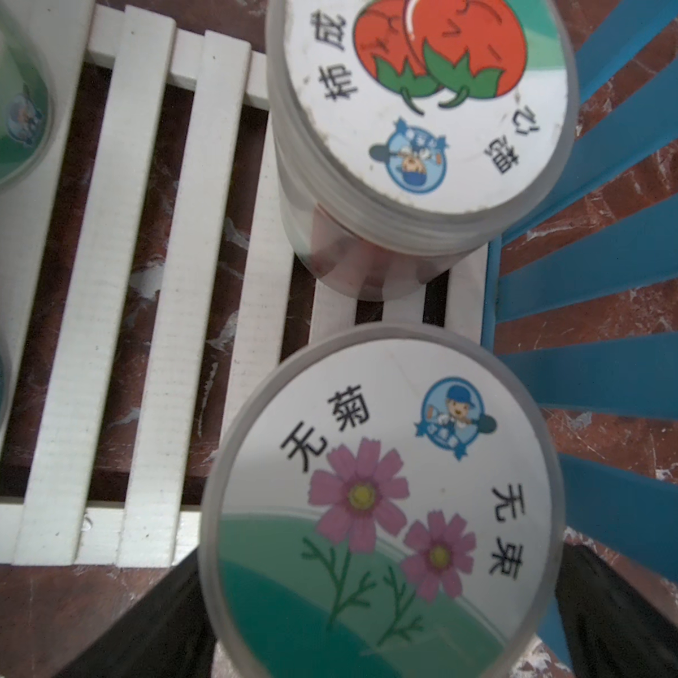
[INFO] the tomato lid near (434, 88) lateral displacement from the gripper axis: 0.010m right
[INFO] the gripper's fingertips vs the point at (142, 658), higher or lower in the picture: higher
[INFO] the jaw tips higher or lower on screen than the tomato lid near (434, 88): lower
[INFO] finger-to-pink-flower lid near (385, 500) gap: 0.022m
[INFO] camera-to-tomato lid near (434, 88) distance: 0.095m
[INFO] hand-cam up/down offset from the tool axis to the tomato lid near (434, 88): 0.098m up
